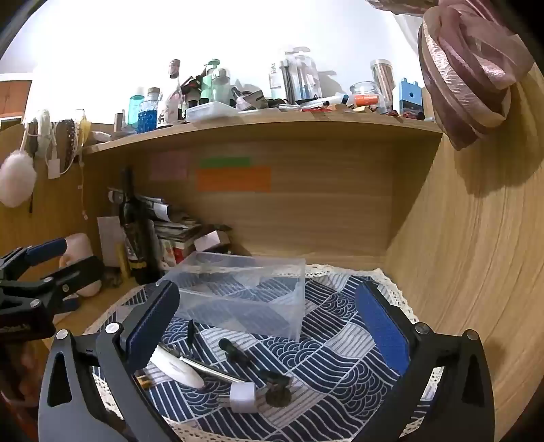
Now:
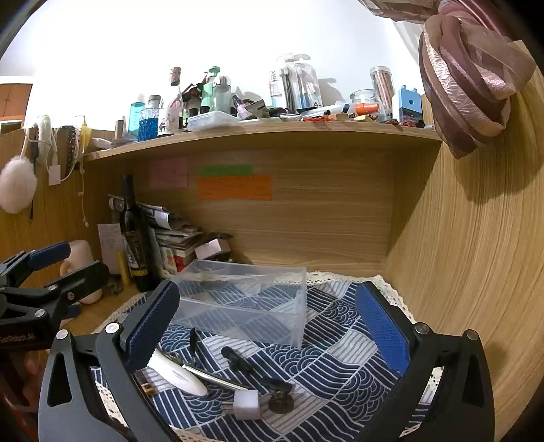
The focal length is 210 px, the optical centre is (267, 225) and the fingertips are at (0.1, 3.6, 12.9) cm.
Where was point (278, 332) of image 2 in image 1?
[277, 324]
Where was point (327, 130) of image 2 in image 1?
[326, 121]
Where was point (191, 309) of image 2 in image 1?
[190, 301]
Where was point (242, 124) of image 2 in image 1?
[240, 115]
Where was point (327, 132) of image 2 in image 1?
[326, 122]
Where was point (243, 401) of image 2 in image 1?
[239, 394]
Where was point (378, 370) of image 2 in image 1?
[377, 364]
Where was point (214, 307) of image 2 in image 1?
[213, 299]
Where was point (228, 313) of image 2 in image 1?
[226, 305]
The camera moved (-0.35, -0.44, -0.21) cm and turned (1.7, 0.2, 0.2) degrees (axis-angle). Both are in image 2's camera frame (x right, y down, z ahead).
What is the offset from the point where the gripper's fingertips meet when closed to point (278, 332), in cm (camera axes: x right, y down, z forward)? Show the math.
Same point in image 1: (277, 324)
Lens distortion: small
Without the rotation = (277, 324) rotated by (-1.7, -0.2, -0.2) degrees = (277, 332)
Shift in x = 277 − 278 = -1 px, too small to triangulate
Depth ≈ 29.9 cm
Right of the camera ≈ 1.8 cm
Down from the camera ≈ 16.8 cm
Offset = (right, down, depth) − fingertips = (1.8, 16.8, 29.9) − (0.1, 3.6, 12.9) = (1.7, 13.2, 17.0) cm
Would the fingertips close on that exact spot? no
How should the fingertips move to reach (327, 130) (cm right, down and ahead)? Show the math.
Same point in image 1: (326, 121)
Lens distortion: too large to triangulate
Depth ≈ 26.7 cm
Right of the camera ≈ 8.5 cm
Down from the camera ≈ -13.4 cm
Offset = (right, down, depth) − fingertips = (8.5, -13.4, 26.7) − (0.1, 3.6, 12.9) = (8.4, -17.0, 13.8) cm
Would the fingertips close on that exact spot? no
